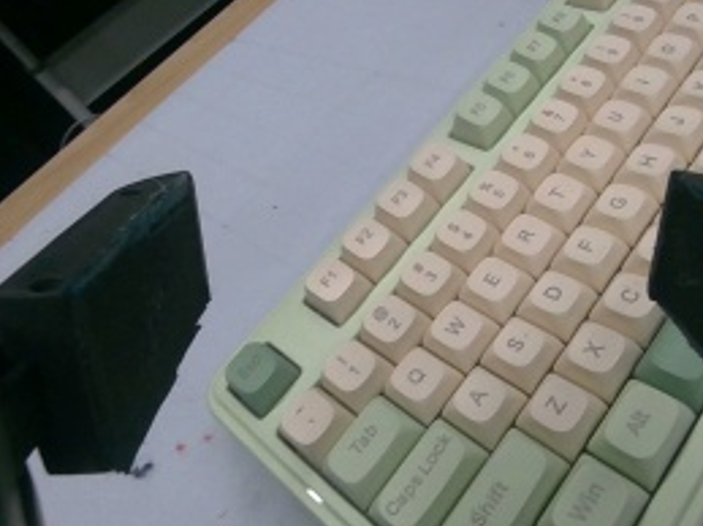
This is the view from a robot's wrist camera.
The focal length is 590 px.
The picture puts the surface at column 44, row 286 at a depth of 7.3 centimeters.
The surface at column 272, row 180 has a depth from the camera of 30.9 centimeters.
Along the camera's viewing axis, the surface at column 14, row 389 is 7.0 centimeters out.
The estimated depth of the surface at column 33, row 291 from the camera is 7.2 centimeters.
In camera coordinates, the surface at column 503, row 500 has a depth of 14.3 centimeters.
Between the surface at column 183, row 25 and the surface at column 308, row 489, the one more in the foreground is the surface at column 308, row 489.
